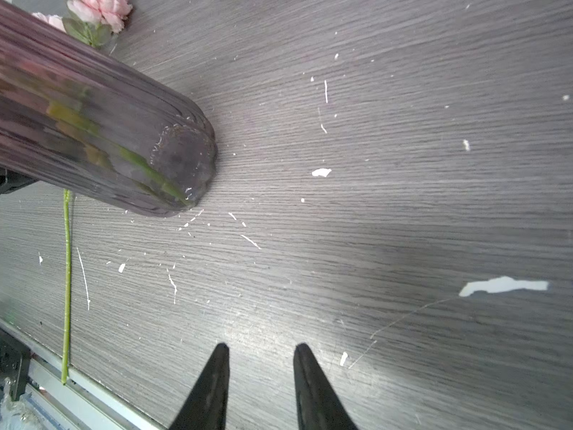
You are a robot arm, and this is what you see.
**From the camera's point of view, which is nearer: the spot at pixel column 2, row 48 or the spot at pixel column 192, row 299? Use a full sentence.**
Of the spot at pixel column 192, row 299 and the spot at pixel column 2, row 48, the one nearer the lens is the spot at pixel column 2, row 48.

**From the camera's point of view, which is nearer: the spot at pixel column 195, row 60 or the spot at pixel column 51, row 141? Use a full sentence.**
Of the spot at pixel column 51, row 141 and the spot at pixel column 195, row 60, the one nearer the lens is the spot at pixel column 51, row 141.

**From the camera's point of view, which is nearer: the spot at pixel column 209, row 409 or the spot at pixel column 367, row 303? Use a full sentence.**
Of the spot at pixel column 367, row 303 and the spot at pixel column 209, row 409, the one nearer the lens is the spot at pixel column 209, row 409.

**distance from camera to the spot at pixel column 322, row 361? Use a full sentence.**
The camera sees the spot at pixel column 322, row 361 at a depth of 8.0 cm.

**What's the spatial distance between the spot at pixel column 192, row 299 and the spot at pixel column 2, row 48? Use a full sentence.**
Measured in 3D, the distance from the spot at pixel column 192, row 299 to the spot at pixel column 2, row 48 is 18.6 cm.

**how far between the spot at pixel column 322, row 361 and the spot at pixel column 195, row 60
Use a full sentence.**
As the crow flies, the spot at pixel column 322, row 361 to the spot at pixel column 195, row 60 is 26.9 cm.

